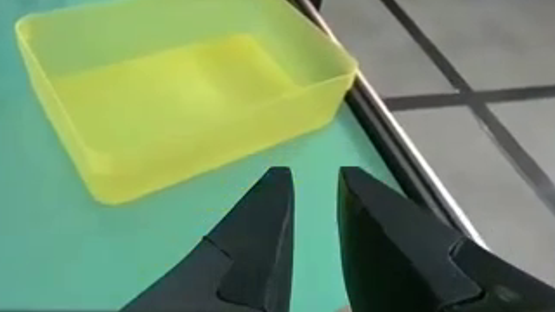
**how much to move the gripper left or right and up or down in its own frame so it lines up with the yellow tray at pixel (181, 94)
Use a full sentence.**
To center the yellow tray at pixel (181, 94) on the tool axis, the gripper moves 9.9 cm left and 13.1 cm down.

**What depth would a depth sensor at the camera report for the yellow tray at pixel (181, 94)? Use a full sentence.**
Looking through the camera, the yellow tray at pixel (181, 94) is about 54.2 cm away.

